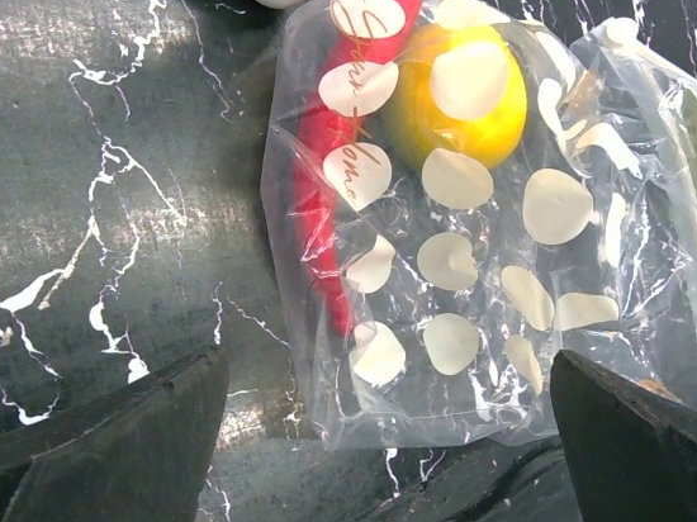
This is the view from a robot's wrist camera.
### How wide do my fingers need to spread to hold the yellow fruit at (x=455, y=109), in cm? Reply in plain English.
Roughly 4.9 cm.

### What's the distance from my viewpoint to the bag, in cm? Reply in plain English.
That's 21.8 cm.

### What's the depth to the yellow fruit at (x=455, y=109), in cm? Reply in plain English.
20.0 cm from the camera.

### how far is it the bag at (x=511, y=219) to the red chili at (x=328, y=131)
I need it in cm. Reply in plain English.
approx 7.8 cm

